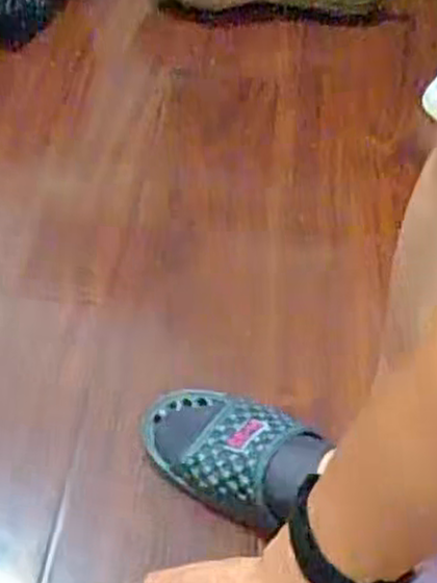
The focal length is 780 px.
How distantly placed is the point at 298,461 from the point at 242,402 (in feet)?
0.271

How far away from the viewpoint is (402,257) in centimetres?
46.7

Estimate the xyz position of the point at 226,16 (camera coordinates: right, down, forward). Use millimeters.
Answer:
(9, -386, 1099)

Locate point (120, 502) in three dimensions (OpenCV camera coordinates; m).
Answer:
(-0.084, 0.180, 0.653)

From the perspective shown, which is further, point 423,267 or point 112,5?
point 112,5

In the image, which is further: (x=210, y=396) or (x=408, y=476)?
(x=210, y=396)

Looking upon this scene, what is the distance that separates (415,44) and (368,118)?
12.9cm

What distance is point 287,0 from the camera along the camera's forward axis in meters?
1.099

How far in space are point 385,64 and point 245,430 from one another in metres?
0.721

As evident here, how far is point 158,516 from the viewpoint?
655 millimetres

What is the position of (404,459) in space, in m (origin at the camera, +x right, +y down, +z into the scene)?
(0.093, 0.085, 0.401)

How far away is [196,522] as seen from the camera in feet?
2.163

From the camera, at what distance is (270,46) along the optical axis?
1.140 metres

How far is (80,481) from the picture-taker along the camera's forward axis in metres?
0.650

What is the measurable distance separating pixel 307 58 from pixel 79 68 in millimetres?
340

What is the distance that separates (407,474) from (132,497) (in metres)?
0.320

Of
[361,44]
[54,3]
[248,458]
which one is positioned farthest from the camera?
[361,44]

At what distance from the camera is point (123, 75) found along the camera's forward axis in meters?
1.181

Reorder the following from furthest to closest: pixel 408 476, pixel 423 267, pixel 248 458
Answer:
pixel 248 458 > pixel 423 267 > pixel 408 476

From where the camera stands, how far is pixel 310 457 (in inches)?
24.14

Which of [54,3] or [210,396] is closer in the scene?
[210,396]

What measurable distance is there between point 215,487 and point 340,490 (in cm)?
22.8

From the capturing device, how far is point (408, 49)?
1.168 m
